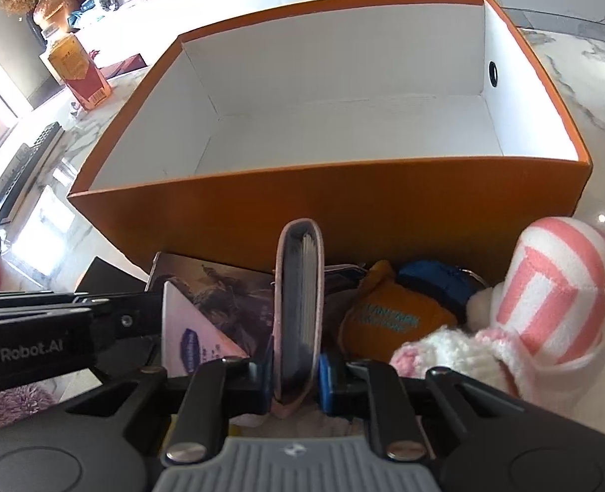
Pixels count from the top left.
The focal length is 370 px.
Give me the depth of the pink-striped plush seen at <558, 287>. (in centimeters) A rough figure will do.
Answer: 11 centimeters
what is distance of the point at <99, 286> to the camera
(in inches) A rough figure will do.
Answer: 9 inches
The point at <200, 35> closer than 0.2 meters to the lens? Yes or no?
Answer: no
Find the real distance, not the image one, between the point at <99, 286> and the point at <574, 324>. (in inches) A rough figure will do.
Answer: 11 inches
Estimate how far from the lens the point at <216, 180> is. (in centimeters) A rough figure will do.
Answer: 18 centimeters
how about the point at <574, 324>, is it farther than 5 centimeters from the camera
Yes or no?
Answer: yes
